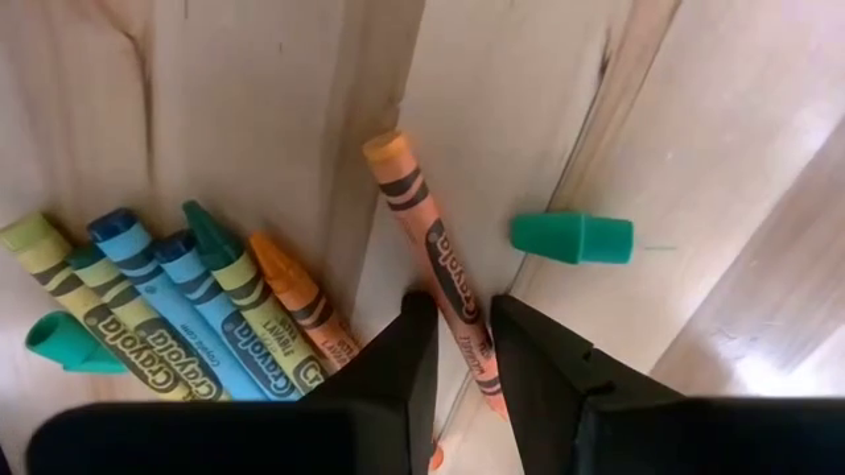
Query: Give me a length estimate for the small green plastic cap located at [572, 238]. Answer in centimetres. Format: JSON
Result: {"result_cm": 2.6}
Query: Planning a pinch grasp on the small green plastic cap located at [572, 238]: how wide is it, in centimetres? Format: JSON
Result: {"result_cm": 1.1}
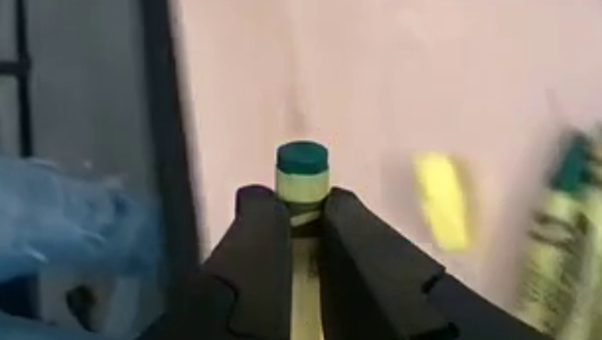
Query: Give me a length estimate for the yellow stub located at [445, 198]. Answer in centimetres. Format: JSON
Result: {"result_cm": 2.4}
Query: Planning a pinch grasp on the yellow stub located at [445, 198]: how wide is it, in centimetres? Format: JSON
Result: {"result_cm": 1.2}
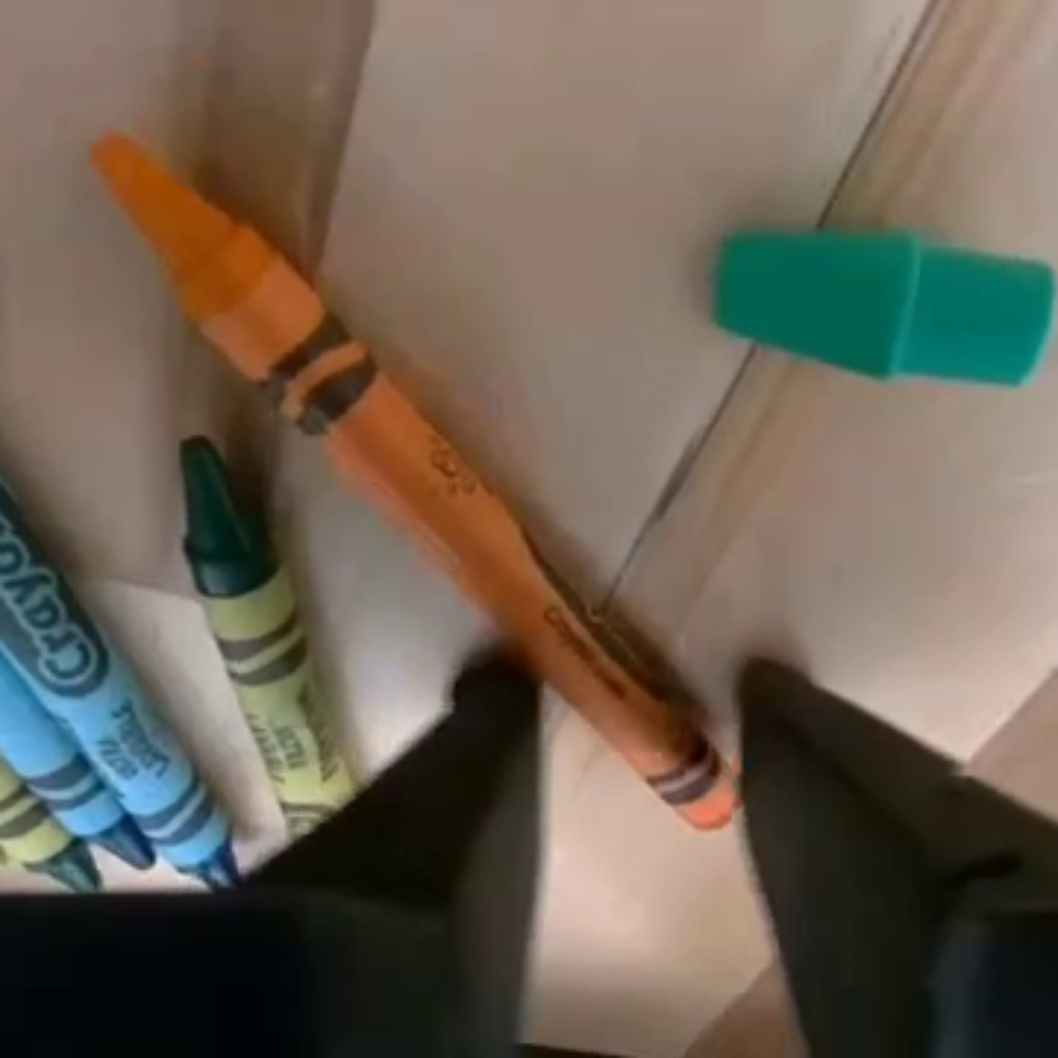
Query: Give me a length estimate for the orange crayon located at [398, 468]. Answer in centimetres. Format: JSON
Result: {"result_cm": 9.3}
